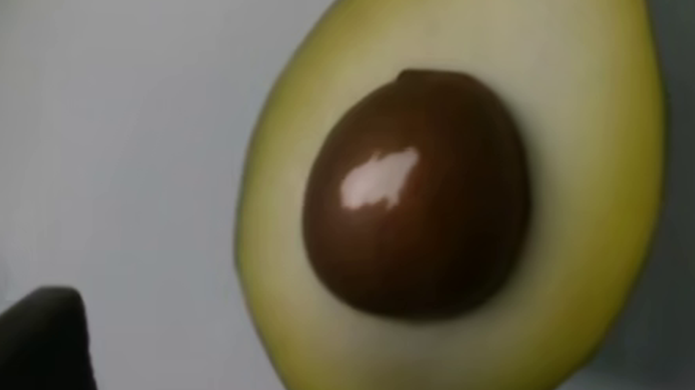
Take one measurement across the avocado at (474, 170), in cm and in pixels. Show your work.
Physical size ≈ 7.3 cm
Edge pixels: (244, 293), (658, 74)
Size in the image = √((658 - 244)² + (293 - 74)²) = 468 px
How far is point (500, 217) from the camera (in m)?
0.133
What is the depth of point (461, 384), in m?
0.140
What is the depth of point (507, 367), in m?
0.138
